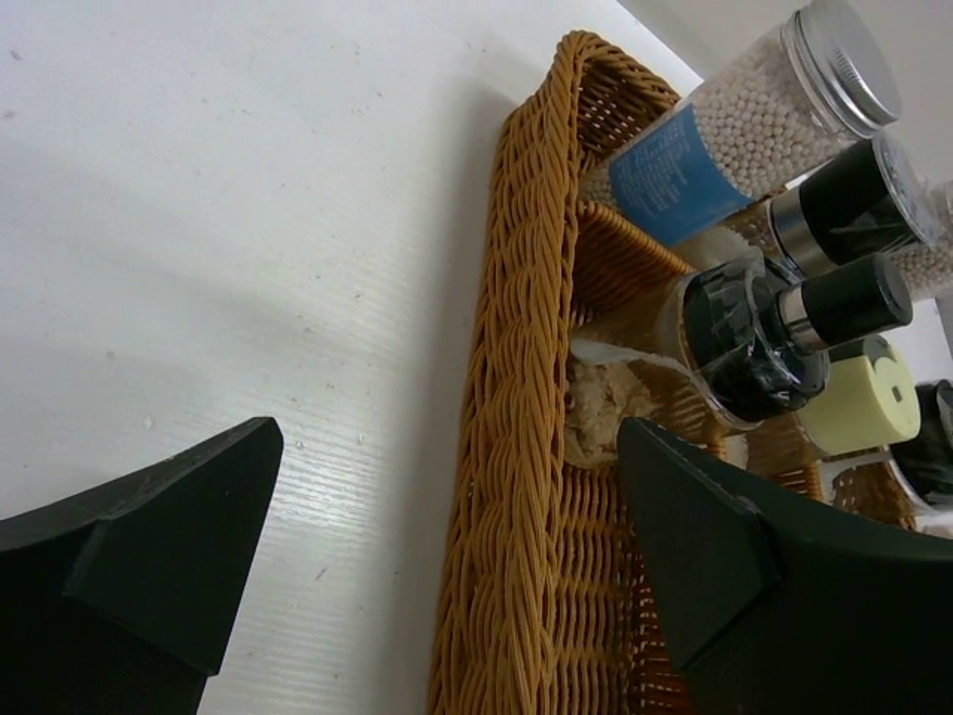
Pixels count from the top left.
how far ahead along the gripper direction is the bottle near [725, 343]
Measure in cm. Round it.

Around 5 cm.

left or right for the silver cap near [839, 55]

Right.

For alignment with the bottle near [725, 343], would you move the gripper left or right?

Right.

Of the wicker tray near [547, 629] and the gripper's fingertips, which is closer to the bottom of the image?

The wicker tray near [547, 629].

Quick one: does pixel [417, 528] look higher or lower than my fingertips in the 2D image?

Lower.

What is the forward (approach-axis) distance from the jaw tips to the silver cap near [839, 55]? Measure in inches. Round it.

Around 5 in.

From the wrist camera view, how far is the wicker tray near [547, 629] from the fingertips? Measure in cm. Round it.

Around 8 cm.

